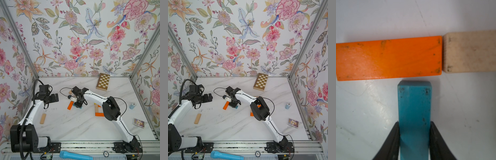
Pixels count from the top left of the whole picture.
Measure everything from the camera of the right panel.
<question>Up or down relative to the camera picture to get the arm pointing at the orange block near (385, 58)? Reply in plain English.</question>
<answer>Up, in the image.</answer>
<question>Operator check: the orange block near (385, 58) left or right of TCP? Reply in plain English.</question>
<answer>Looks like left.</answer>
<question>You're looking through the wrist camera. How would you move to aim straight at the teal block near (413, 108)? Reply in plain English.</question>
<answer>0.0 centimeters left and 3.3 centimeters up, then it's aligned.</answer>
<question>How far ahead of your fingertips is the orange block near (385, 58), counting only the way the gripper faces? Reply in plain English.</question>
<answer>Roughly 0.7 centimeters ahead of the tips.</answer>
